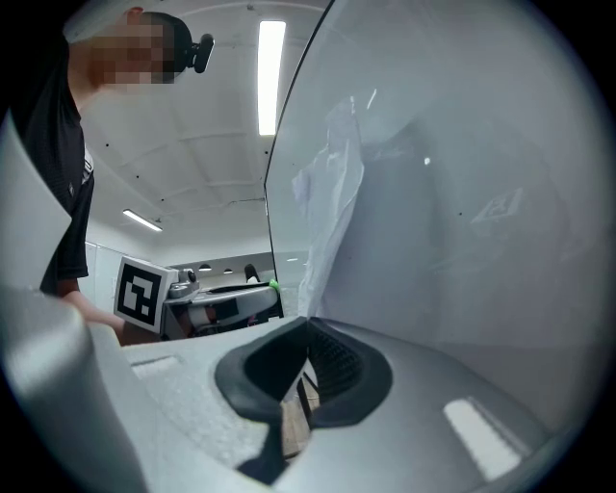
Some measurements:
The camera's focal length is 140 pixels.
Check if the spot at pixel (x=233, y=196) is closer to camera than the spot at pixel (x=296, y=136).
A. No
B. Yes
A. No
Which one is deeper in the image, the spot at pixel (x=215, y=143) or the spot at pixel (x=205, y=125)?
A. the spot at pixel (x=215, y=143)
B. the spot at pixel (x=205, y=125)
A. the spot at pixel (x=215, y=143)
From the camera's point of view, which is nearer: the spot at pixel (x=353, y=209) or the spot at pixel (x=266, y=249)?
A. the spot at pixel (x=266, y=249)
B. the spot at pixel (x=353, y=209)
B. the spot at pixel (x=353, y=209)
Tell me the distance from the viewpoint to the spot at pixel (x=192, y=182).
A. 9.96 meters
B. 4.27 meters
C. 6.52 meters
D. 2.79 meters
D. 2.79 meters
Can you measure the spot at pixel (x=215, y=143) to the spot at pixel (x=205, y=125)?
A. 0.76 meters
B. 1.36 meters
C. 2.44 meters
D. 0.42 meters
D. 0.42 meters
